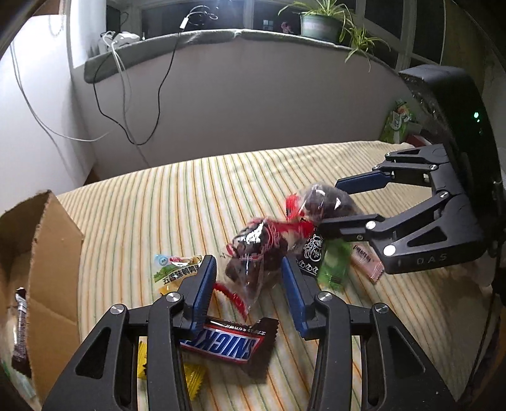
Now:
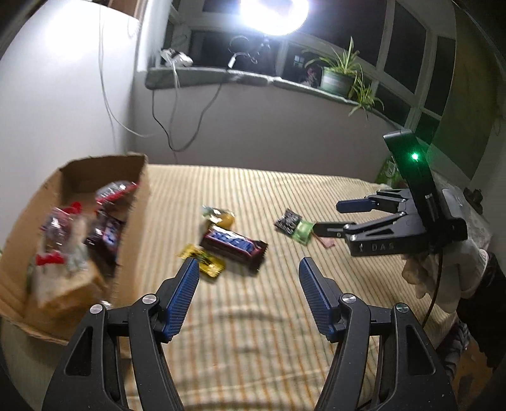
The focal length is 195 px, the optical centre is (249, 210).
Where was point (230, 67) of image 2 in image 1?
[183, 29]
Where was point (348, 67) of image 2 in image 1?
[331, 9]
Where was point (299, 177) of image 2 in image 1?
[305, 152]
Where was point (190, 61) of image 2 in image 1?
[135, 37]
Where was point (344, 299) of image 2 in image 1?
on the gripper
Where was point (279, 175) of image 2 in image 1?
[274, 154]
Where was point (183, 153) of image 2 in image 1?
[148, 145]
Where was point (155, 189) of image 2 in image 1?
[88, 230]
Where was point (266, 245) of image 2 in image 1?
[274, 324]
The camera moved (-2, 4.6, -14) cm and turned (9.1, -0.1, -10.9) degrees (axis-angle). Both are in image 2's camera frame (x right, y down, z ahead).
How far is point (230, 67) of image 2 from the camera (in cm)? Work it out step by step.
Match in image 1: (183, 29)
Lens distortion: too large to triangulate
Depth ≈ 51.9 cm
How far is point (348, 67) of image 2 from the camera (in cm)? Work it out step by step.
Match in image 1: (331, 9)
Lens distortion: too large to triangulate
Depth ≈ 57.3 cm
